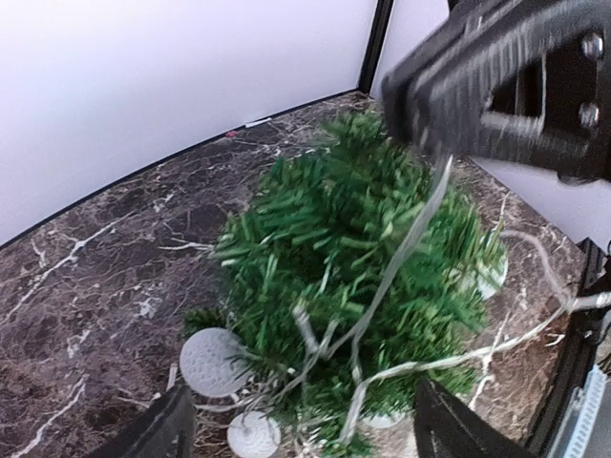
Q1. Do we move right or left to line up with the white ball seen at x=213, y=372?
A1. Confirmed: left.

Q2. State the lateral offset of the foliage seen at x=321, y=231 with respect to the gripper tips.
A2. 0.008 m to the right or so.

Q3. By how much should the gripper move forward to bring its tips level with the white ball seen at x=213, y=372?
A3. Roughly 0.075 m.

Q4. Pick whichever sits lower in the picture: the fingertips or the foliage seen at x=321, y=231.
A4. The fingertips are lower in the picture.

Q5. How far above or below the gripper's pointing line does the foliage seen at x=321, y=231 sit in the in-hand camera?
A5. About 0.028 m up.

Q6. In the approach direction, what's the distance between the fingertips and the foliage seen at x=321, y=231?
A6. 0.069 m in the pointing direction.

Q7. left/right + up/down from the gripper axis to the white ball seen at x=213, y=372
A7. Shift 0.056 m to the left and 0.074 m down.

